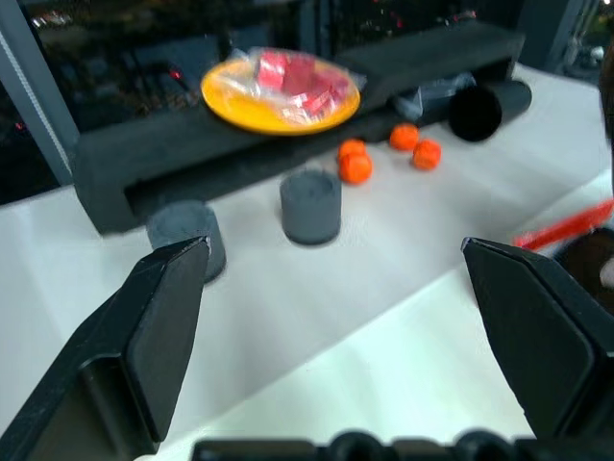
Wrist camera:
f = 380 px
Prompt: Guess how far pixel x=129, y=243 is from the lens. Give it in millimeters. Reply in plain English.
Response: Pixel x=129, y=243 appears at a camera distance of 396 millimeters.

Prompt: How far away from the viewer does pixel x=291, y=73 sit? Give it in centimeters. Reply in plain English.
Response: The distance between the lens and pixel x=291, y=73 is 44 centimeters.

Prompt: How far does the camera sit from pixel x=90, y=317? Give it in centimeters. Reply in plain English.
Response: The distance between the lens and pixel x=90, y=317 is 7 centimeters.

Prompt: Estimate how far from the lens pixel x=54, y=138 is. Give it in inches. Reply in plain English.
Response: The camera is separated from pixel x=54, y=138 by 24 inches.

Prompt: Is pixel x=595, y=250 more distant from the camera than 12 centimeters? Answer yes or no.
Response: Yes

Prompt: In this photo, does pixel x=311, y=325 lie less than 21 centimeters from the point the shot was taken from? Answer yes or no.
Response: No

